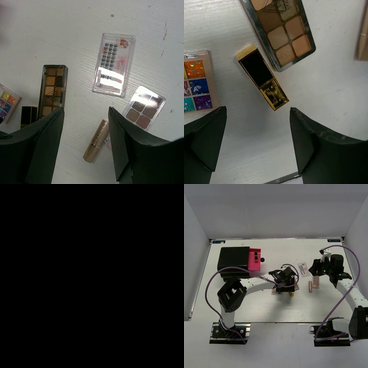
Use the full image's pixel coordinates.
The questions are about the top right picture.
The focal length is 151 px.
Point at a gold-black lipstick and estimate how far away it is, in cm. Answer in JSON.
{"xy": [262, 77], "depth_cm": 15.7}
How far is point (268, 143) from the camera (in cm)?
23.0
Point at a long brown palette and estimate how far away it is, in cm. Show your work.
Position in the image: (283, 30)
Opposite edges: (258, 37), (305, 14)
Apparent size = sqrt((305 - 258)^2 + (37 - 14)^2) = 52 px
Physical size: about 5.4 cm
Depth = focal length * physical size / apparent size = 151 * 5.4 / 52 = 15.7 cm
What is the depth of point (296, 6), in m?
0.15
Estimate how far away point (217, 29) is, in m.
0.14
